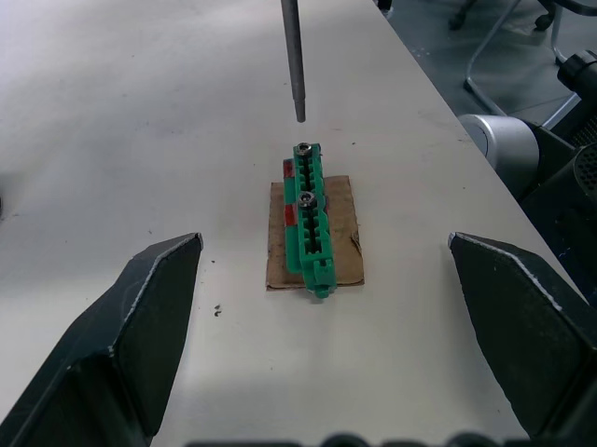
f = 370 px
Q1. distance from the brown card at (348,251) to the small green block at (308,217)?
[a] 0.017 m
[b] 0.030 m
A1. a

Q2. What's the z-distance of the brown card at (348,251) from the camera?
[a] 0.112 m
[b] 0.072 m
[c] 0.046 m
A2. a

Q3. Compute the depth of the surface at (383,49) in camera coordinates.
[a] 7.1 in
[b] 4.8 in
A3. a

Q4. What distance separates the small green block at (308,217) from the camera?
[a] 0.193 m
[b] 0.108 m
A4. b

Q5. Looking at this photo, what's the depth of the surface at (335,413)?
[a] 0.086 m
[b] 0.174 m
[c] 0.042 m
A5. a

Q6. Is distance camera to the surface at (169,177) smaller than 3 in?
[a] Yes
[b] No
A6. b

